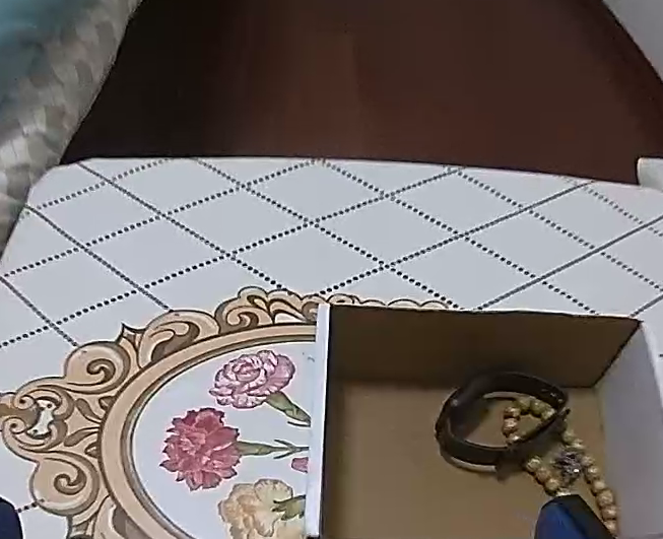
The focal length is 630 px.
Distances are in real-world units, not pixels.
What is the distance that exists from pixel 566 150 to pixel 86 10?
95.4cm

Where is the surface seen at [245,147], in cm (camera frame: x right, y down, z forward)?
(-16.0, -23.1, 115.4)

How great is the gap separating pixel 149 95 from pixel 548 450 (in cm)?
115.8

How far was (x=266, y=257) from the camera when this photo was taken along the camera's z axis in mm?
409

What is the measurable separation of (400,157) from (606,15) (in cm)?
89.0

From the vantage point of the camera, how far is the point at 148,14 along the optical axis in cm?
149.8

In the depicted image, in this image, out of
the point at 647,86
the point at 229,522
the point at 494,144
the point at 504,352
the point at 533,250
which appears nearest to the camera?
the point at 229,522

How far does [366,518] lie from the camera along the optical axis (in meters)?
0.300

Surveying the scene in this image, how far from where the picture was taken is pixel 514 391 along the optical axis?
13.39 inches

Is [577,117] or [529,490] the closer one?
[529,490]

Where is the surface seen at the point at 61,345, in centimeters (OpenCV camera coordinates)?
(-16.7, 4.6, 35.8)

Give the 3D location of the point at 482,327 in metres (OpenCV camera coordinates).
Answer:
(0.076, 0.028, 0.307)

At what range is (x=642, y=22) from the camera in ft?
4.405

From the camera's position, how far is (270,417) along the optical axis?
337 millimetres

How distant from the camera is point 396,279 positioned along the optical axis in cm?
40.2

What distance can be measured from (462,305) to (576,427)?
0.349 ft

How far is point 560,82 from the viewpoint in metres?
1.376

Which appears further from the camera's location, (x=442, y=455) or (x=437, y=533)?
(x=442, y=455)

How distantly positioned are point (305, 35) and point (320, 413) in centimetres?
132.8

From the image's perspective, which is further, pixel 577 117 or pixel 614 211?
pixel 577 117

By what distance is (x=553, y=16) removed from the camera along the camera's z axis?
1.608m

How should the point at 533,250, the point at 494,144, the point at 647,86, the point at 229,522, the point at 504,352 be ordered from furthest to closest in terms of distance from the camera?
the point at 647,86 > the point at 494,144 > the point at 533,250 > the point at 504,352 > the point at 229,522

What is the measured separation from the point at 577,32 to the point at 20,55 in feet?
4.963
